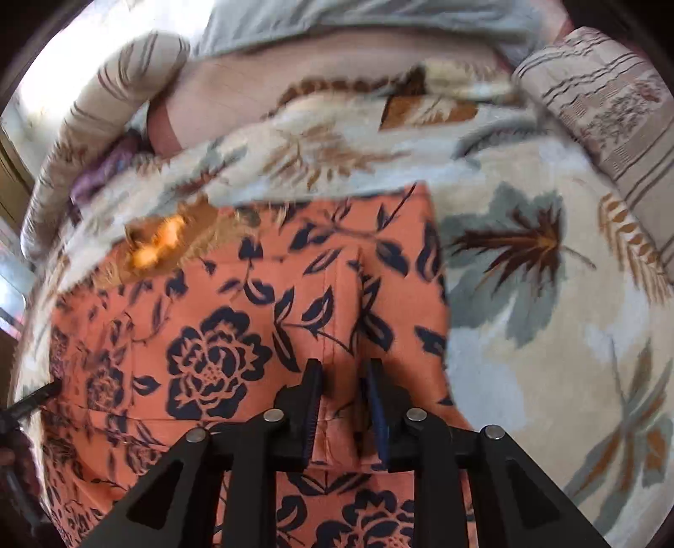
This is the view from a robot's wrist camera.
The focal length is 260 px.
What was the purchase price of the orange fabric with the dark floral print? The purchase price of the fabric cannot be determined from the photo.
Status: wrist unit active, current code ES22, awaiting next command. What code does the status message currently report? The status message reports the code ES22.
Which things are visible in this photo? The view includes a patterned cloth lying on a printed cover, several cushions or pillows, and black gripper jaws in the foreground.
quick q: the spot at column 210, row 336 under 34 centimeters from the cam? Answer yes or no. yes
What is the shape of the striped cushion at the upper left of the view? The striped cushion at the upper left appears elongated with a rounded end.
